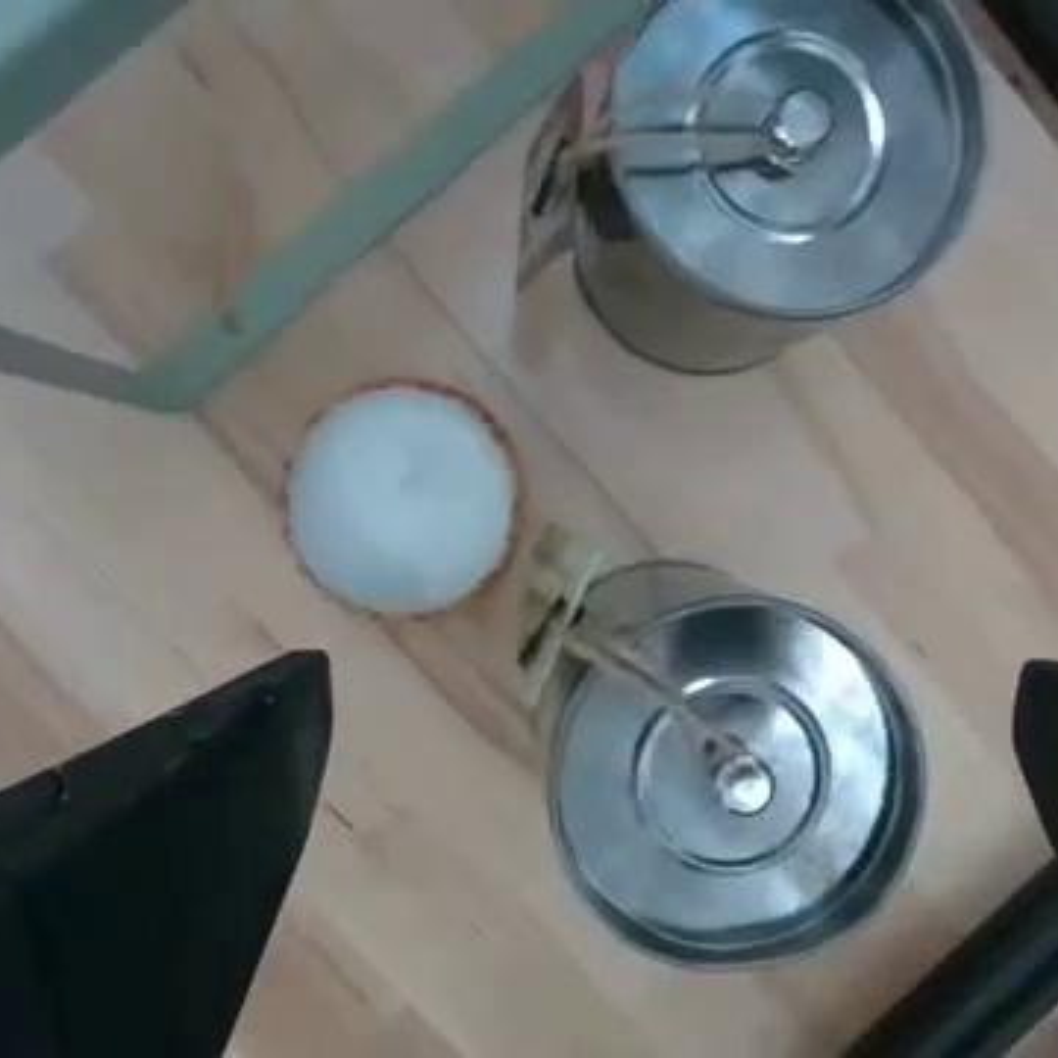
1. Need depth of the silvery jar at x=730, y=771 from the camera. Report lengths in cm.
About 19.0 centimetres
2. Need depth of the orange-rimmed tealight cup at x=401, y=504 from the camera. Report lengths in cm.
About 23.9 centimetres
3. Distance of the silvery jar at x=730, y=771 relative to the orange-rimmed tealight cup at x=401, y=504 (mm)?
About 105 millimetres
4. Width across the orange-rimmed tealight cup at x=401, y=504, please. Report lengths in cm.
About 5.6 centimetres
